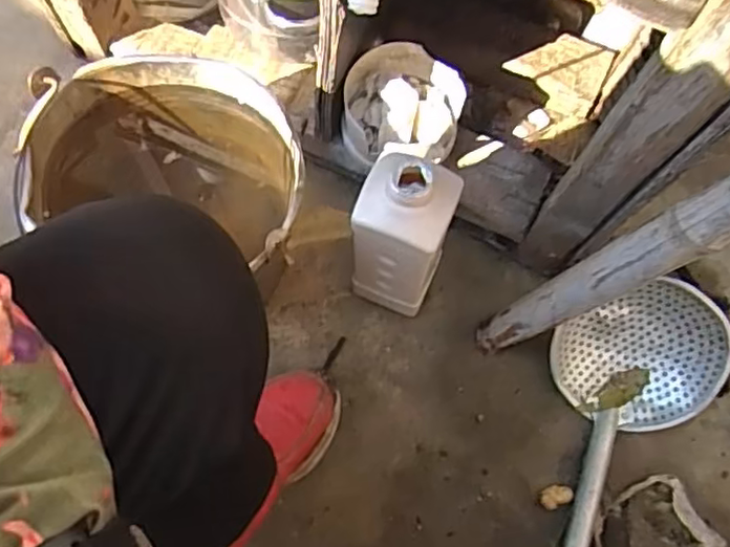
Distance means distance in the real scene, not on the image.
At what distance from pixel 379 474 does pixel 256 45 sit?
19.38 inches

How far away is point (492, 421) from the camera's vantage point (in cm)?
70.2

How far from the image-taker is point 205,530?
1.903 feet

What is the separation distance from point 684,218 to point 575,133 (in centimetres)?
34.2

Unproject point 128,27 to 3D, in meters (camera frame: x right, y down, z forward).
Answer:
(-0.278, -0.289, 0.786)

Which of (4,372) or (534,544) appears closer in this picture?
(4,372)

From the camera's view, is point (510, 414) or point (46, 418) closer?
point (46, 418)

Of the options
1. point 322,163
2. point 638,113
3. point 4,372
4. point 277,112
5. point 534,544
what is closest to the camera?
point 4,372

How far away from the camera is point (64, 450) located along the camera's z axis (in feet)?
0.854

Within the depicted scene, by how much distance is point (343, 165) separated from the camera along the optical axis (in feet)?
2.546

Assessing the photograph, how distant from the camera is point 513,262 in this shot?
763mm

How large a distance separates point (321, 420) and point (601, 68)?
0.519 m

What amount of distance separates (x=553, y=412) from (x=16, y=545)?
1.874 feet

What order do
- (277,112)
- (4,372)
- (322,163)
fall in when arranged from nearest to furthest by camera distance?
(4,372), (277,112), (322,163)

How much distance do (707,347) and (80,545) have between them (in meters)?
0.626

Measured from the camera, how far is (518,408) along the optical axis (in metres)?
0.707

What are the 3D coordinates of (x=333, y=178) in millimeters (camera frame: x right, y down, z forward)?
(-38, -113, 795)

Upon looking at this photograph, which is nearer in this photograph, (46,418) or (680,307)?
(46,418)

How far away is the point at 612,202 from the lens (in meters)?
0.580

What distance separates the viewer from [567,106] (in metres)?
0.800

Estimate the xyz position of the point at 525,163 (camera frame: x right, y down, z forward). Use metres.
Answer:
(0.177, -0.120, 0.733)

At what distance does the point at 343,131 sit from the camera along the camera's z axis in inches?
27.48

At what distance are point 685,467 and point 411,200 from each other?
1.379ft
